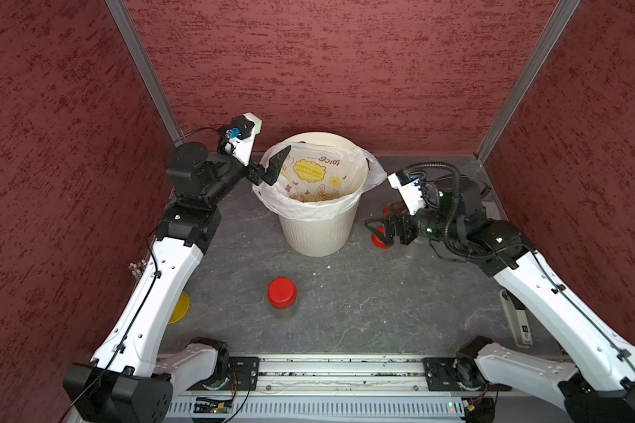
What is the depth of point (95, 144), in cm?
76.7
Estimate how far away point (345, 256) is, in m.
0.962
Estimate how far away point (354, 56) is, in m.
0.943
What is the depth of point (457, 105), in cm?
109.4
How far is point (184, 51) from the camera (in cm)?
94.1
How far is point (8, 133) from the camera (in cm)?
55.8
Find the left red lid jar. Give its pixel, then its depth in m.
(283, 292), 0.758 m
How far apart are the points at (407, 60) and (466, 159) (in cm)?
50.0
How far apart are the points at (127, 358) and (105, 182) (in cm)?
56.8
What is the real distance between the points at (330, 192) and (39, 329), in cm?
74.5
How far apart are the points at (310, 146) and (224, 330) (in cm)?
55.2
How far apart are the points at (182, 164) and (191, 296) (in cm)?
55.3
